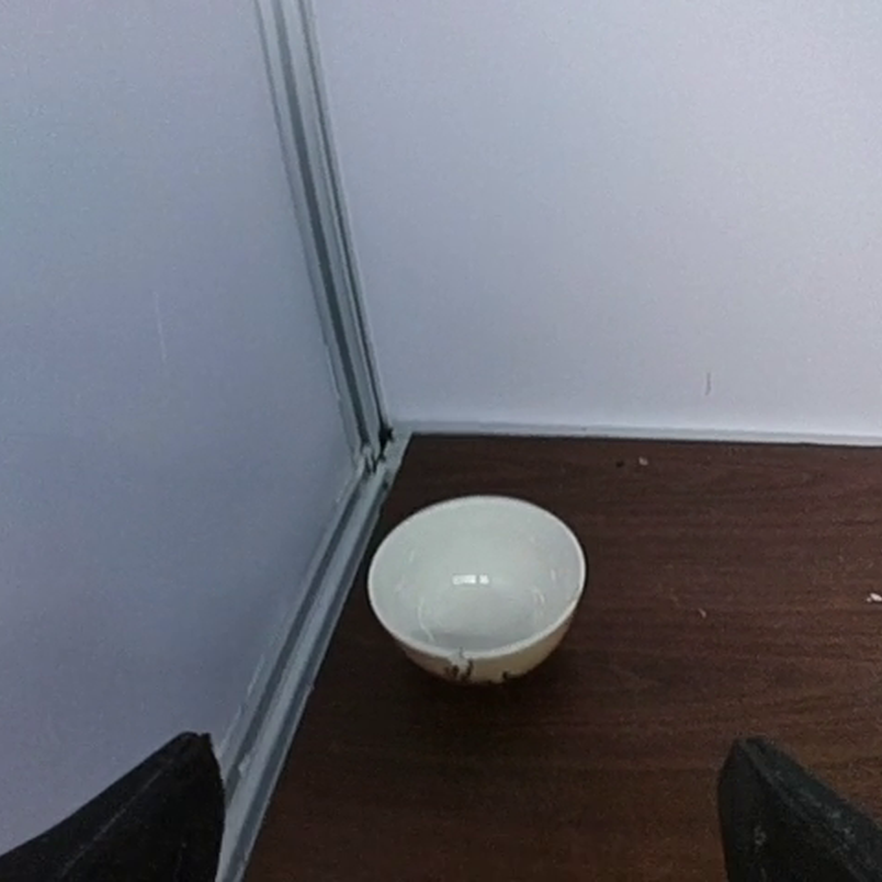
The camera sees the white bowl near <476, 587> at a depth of 37 cm.
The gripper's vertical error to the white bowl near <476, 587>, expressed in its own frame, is 14 cm down.
